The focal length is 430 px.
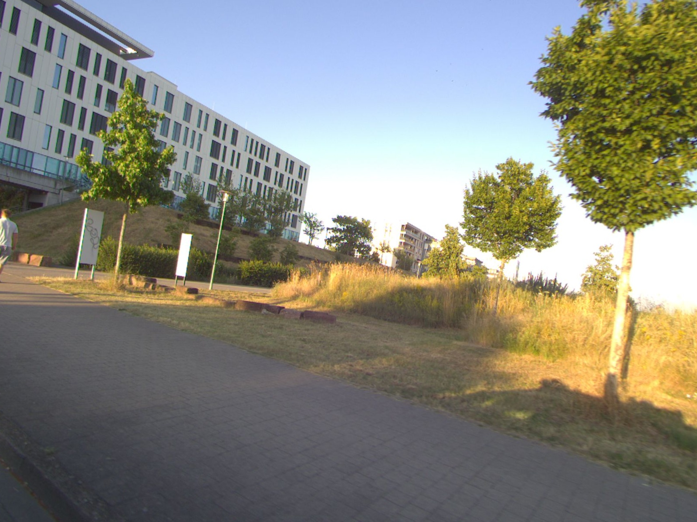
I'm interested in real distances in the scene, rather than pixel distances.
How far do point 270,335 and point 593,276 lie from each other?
99.4ft

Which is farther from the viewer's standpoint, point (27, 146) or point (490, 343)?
point (27, 146)

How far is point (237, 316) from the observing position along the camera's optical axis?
35.5ft

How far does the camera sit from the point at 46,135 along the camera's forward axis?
51.9m

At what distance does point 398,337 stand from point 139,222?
2951cm

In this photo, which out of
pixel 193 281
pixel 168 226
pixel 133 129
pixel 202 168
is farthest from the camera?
pixel 202 168

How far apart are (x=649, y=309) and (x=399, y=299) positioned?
360 inches

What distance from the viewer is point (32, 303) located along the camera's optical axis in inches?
340

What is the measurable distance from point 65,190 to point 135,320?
46.6 metres

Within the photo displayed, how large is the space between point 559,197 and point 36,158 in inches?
2237

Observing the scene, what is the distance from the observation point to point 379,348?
856cm

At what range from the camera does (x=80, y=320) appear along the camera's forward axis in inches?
293

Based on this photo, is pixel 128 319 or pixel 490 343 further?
pixel 490 343

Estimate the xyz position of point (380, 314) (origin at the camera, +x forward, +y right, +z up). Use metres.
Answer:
(15.87, 1.23, -1.92)

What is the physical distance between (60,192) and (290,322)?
4142 centimetres

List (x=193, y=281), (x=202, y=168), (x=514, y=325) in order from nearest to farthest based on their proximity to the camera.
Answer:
1. (x=514, y=325)
2. (x=193, y=281)
3. (x=202, y=168)

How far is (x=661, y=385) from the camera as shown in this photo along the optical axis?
7.04 meters

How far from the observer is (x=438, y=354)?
26.7 ft

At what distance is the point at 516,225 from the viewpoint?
43.6 ft

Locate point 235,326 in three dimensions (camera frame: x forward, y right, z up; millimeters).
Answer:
(9095, -2349, -1319)

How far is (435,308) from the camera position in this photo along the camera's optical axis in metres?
16.7

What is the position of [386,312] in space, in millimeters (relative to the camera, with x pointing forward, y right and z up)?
(16016, 1444, -1870)

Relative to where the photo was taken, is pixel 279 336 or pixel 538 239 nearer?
pixel 279 336
